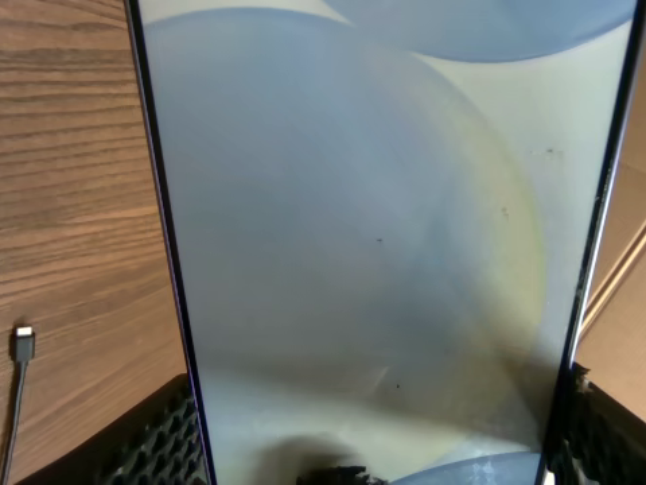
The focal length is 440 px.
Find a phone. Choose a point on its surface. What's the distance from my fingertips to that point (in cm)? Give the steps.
Where the fingertips would meet: at (354, 398), depth ≈ 9.5 cm
Phone: at (386, 132), depth ≈ 6.7 cm
Ahead = object depth - fingertip depth = 6.7 - 9.5 = -2.8 cm
Right of the fingertips ≈ 0.5 cm
Down from the fingertips ≈ -5.1 cm
Distance = sqrt(ahead^2 + right^2 + down^2) = sqrt((-2.8)^2 + 0.5^2 + (-5.1)^2) = 5.8 cm
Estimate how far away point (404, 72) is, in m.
0.063
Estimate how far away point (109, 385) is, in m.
0.390
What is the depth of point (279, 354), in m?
0.082
